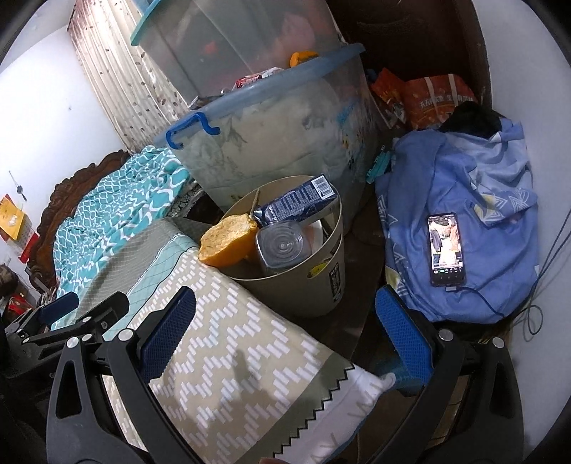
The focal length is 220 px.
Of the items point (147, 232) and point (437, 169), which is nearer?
point (437, 169)

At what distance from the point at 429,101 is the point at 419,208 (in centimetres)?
57.1

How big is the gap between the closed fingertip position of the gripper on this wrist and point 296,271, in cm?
11.9

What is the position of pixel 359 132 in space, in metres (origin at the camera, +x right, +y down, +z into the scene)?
(0.190, -0.249, 0.506)

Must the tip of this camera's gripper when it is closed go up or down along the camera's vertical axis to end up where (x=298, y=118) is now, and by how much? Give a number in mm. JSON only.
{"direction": "up", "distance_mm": 205}

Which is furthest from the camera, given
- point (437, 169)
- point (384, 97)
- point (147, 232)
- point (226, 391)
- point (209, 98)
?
point (384, 97)

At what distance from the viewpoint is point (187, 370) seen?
0.587 ft

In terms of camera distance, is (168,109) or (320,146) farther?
(168,109)

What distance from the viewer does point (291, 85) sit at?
249 millimetres

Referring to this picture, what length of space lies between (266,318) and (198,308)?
0.334 ft

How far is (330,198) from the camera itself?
0.929 feet

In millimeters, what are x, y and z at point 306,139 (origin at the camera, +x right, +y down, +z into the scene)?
(33, -146, 333)

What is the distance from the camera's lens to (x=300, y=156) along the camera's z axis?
1.187 ft

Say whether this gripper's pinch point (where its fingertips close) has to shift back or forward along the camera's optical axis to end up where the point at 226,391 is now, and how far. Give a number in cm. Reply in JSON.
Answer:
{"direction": "forward", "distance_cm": 2.4}

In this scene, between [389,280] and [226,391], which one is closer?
[226,391]

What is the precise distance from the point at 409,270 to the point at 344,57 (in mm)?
458

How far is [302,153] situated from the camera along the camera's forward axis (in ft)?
1.17

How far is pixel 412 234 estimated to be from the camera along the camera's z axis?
0.41 meters

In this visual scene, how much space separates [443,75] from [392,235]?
2.413 feet

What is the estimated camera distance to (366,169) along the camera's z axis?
59.2 cm

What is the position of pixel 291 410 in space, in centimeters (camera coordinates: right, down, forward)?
(0.4, 13.6, 12.5)

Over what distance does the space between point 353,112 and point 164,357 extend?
0.56 m

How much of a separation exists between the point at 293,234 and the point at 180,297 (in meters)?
0.18

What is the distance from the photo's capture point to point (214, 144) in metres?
0.40

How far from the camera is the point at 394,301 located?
90 mm

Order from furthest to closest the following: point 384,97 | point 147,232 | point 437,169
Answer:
point 384,97
point 147,232
point 437,169

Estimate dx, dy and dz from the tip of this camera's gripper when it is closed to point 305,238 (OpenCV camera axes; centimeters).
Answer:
(2.2, -2.6, 12.7)
